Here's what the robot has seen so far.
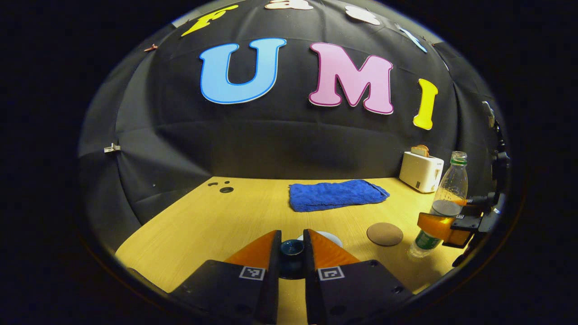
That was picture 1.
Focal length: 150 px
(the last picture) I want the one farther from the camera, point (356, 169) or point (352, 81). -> Point (356, 169).
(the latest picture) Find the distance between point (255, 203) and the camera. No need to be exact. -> 149 millimeters.
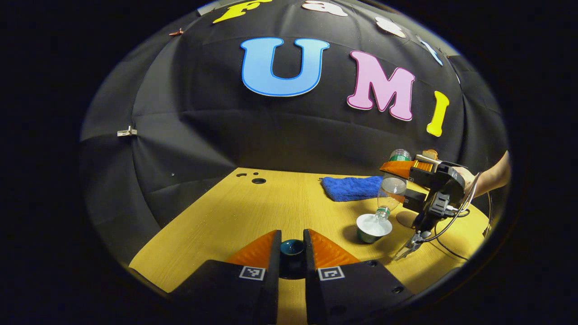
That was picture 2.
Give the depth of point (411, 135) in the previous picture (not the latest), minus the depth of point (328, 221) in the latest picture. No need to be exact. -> 55 millimeters.
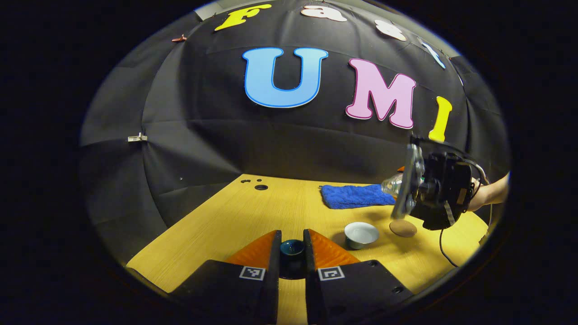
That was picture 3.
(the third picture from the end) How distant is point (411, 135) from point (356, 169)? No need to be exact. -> 120 millimeters.
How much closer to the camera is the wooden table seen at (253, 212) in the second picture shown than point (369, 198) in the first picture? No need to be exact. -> 22 millimeters.
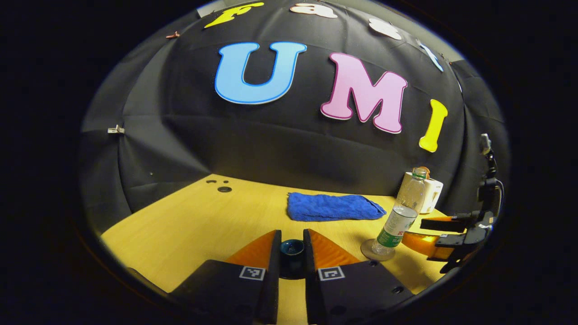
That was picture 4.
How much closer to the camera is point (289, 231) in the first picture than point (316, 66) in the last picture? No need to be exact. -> 26 millimeters.
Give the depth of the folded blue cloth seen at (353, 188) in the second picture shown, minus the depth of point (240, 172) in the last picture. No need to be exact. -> -32 millimeters.
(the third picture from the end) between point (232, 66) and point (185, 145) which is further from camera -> Point (185, 145).
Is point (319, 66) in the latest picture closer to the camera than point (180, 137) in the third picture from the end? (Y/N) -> Y.
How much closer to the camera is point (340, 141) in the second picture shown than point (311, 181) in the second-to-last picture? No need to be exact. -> 36 millimeters.
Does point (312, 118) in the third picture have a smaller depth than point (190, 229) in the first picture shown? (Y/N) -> N.
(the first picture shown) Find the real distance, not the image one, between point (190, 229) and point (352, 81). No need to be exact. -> 250 millimeters.
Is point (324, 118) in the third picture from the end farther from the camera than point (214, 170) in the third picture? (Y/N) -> N.
